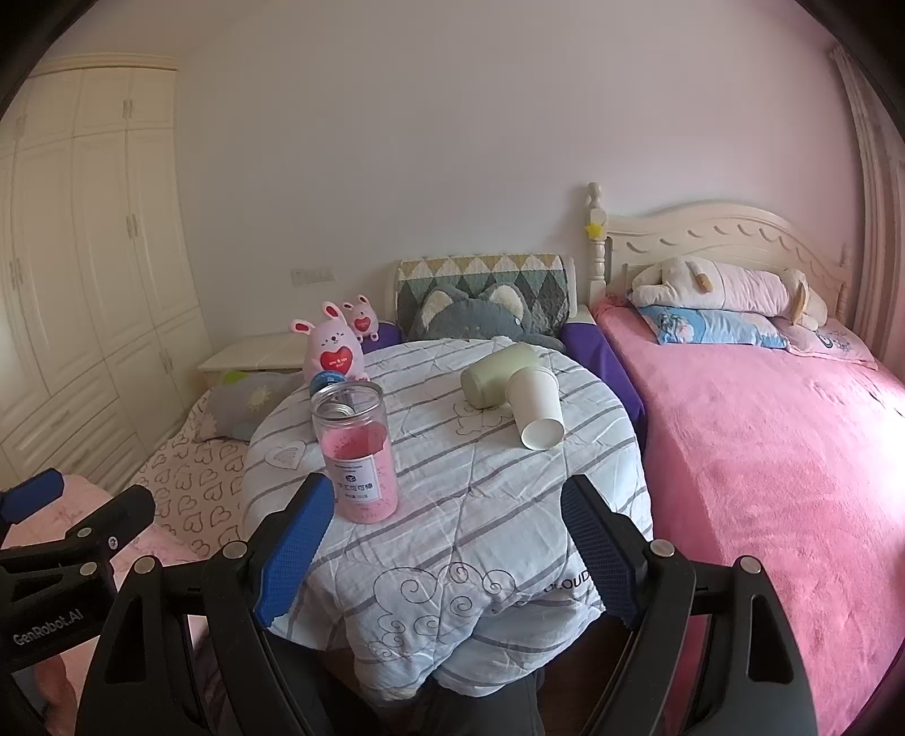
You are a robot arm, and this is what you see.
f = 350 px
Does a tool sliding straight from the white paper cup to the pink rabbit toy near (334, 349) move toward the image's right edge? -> no
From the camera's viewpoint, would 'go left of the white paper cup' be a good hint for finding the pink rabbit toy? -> yes
